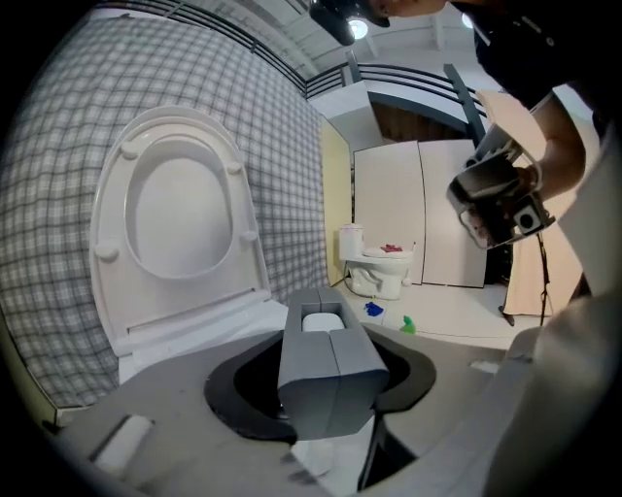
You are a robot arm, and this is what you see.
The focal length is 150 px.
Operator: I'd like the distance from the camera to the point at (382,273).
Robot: ~117.9 centimeters
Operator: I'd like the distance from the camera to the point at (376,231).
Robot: ~168.7 centimeters
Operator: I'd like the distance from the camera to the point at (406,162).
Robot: ~141.1 centimeters
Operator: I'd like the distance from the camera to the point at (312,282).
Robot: ~112.4 centimeters
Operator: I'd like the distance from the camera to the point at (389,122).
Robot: ~199.1 centimeters
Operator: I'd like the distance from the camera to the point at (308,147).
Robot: ~97.5 centimeters
